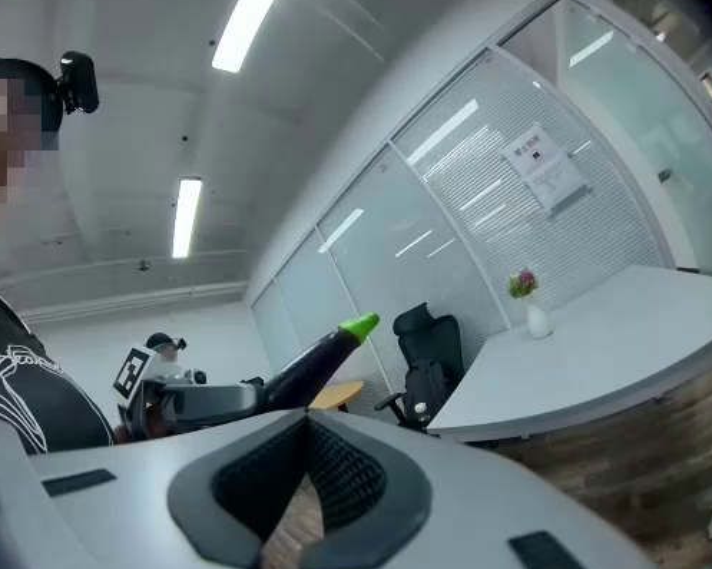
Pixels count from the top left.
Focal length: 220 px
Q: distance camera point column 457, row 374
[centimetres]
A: 132 cm
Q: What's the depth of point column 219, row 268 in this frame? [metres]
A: 3.63 m
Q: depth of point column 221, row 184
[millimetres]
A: 2634 mm
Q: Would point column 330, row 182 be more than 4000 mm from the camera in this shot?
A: nope
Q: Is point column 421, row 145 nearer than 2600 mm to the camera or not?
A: yep
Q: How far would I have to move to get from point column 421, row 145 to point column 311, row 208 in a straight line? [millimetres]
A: 1354 mm
